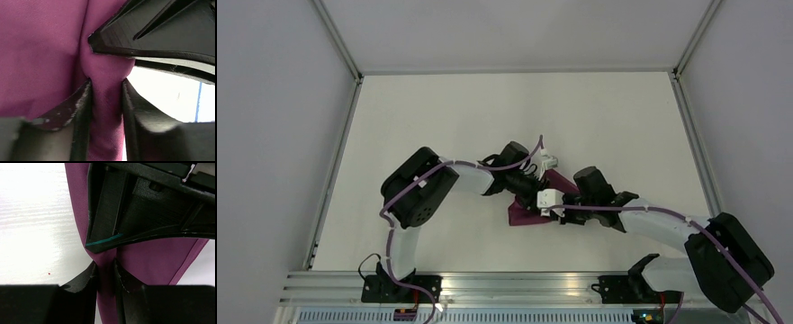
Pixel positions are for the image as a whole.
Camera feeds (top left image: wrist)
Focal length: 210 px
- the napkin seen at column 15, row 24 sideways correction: 1.9 in left
